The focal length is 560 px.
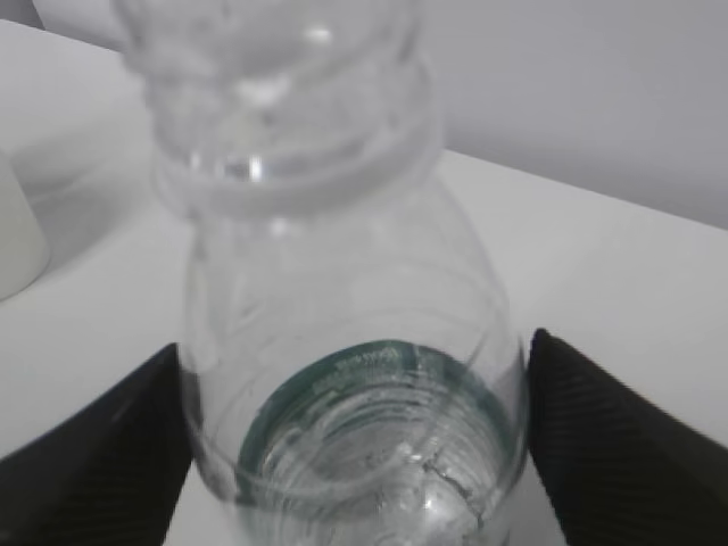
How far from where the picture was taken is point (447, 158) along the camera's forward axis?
0.33 meters

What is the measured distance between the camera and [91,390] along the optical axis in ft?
0.79

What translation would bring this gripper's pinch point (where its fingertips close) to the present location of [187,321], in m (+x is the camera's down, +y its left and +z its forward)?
(0.007, 0.082, 0.138)

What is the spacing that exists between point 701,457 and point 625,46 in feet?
0.82

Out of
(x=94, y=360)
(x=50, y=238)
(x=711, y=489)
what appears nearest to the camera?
(x=711, y=489)

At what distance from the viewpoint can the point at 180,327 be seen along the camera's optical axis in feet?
0.85

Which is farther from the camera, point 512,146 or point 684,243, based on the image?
point 512,146

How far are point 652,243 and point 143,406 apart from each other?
238 mm

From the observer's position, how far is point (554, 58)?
29.8 cm

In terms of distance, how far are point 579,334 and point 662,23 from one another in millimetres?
149

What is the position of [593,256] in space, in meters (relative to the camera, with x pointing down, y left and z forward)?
(0.002, -0.104, 0.258)

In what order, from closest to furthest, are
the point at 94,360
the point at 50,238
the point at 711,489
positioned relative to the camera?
the point at 711,489 → the point at 94,360 → the point at 50,238

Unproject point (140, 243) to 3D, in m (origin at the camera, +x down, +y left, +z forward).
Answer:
(-0.005, 0.124, 0.308)

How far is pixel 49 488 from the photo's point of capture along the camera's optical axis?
6.9 cm

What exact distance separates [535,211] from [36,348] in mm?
250

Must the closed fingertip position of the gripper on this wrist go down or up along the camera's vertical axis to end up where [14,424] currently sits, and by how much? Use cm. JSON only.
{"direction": "down", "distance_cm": 4.6}

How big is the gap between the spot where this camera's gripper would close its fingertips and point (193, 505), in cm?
11.7

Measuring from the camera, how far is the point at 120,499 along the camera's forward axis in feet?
0.28

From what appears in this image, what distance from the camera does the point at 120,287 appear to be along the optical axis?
28.5 cm

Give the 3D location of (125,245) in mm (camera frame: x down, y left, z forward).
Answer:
(-4, 132, 308)

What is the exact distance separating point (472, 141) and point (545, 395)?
0.27 metres

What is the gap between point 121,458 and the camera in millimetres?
85

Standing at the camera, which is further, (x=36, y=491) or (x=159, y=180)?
(x=159, y=180)

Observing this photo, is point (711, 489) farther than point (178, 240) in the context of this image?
No

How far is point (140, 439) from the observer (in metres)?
0.09

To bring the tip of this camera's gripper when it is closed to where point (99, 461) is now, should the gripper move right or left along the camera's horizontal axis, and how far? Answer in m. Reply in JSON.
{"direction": "left", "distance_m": 0.036}

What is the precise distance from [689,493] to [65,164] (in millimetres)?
402
